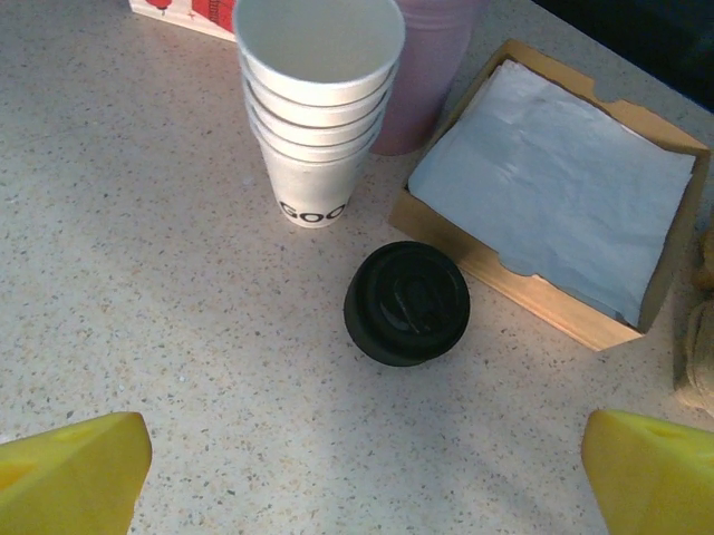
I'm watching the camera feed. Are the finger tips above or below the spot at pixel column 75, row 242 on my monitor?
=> below
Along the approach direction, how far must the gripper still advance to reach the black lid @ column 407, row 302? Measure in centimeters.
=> 19.5cm
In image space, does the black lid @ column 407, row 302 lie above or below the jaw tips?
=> above
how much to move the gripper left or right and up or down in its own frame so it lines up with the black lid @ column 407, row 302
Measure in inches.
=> right by 1.2in, down by 3.2in
